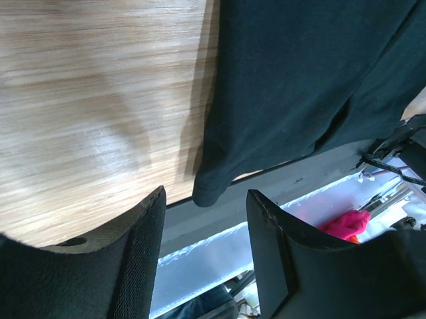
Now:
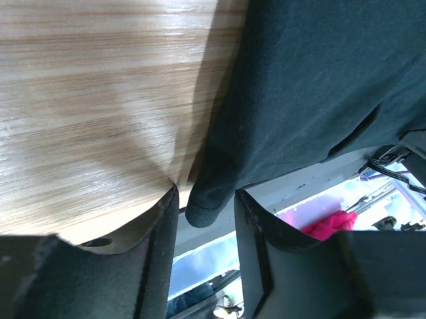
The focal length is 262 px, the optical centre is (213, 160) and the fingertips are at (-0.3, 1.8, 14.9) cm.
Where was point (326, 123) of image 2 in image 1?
[304, 120]
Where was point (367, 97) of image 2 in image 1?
[334, 97]
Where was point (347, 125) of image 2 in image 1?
[321, 121]
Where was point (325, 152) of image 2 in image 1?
[309, 145]
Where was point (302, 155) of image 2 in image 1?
[288, 148]
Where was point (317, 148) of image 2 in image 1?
[300, 142]
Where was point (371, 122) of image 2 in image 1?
[346, 118]
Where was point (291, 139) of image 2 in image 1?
[271, 134]
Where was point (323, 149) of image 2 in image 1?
[305, 142]
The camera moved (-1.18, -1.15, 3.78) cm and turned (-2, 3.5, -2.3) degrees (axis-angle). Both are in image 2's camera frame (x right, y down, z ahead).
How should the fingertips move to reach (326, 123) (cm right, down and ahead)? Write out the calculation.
Same point in image 1: (304, 120)
Lens distortion: small
With the camera's turn undone = (304, 120) rotated by (2, -3.5, 2.3) degrees = (289, 115)
Parallax in x = 289 - 326 = -37 px
Pixels from centre = 289 - 213 = 76 px
Depth = (focal length * move right - pixels from centre * move ahead) / parallax = (262 * (-1.18) - 76 * 3.78) / (-37) = (-309.16 - 287.28) / (-37) = -596.44 / (-37) = 16.1 cm
Right of the camera = (x - centre x) * depth / focal length = (326 - 213) * 16.1 / 262 = 6.9 cm
Down from the camera = (y - centre y) * depth / focal length = (123 - 160) * 16.1 / 262 = -2.3 cm
Offset = (right, down, depth) - fingertips = (6.9, -2.3, 16.1) - (-0.3, 1.8, 14.9) = (7.2, -4.1, 1.2) cm
Between the fingers? no
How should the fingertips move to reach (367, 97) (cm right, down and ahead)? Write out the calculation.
Same point in image 1: (334, 97)
Lens distortion: small
With the camera's turn undone = (334, 97) rotated by (2, -3.5, 2.3) degrees = (319, 94)
Parallax in x = 319 - 367 = -48 px
Pixels from centre = 319 - 213 = 106 px
Depth = (focal length * move right - pixels from centre * move ahead) / parallax = (262 * (-1.18) - 106 * 3.78) / (-48) = (-309.16 - 400.68) / (-48) = -709.84 / (-48) = 14.8 cm
Right of the camera = (x - centre x) * depth / focal length = (367 - 213) * 14.8 / 262 = 8.7 cm
Down from the camera = (y - centre y) * depth / focal length = (97 - 160) * 14.8 / 262 = -3.6 cm
Offset = (right, down, depth) - fingertips = (8.7, -3.6, 14.8) - (-0.3, 1.8, 14.9) = (9.0, -5.4, -0.1) cm
Between the fingers? no
